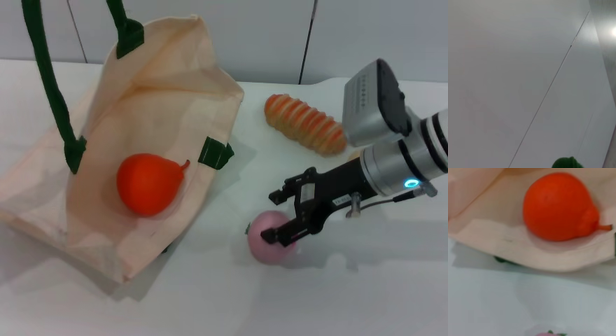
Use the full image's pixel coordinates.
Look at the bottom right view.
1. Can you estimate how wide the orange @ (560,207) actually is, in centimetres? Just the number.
8.1
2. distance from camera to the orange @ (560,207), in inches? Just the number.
10.4
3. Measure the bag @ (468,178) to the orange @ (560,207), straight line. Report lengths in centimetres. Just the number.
13.5
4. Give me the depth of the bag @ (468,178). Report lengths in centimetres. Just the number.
32.5
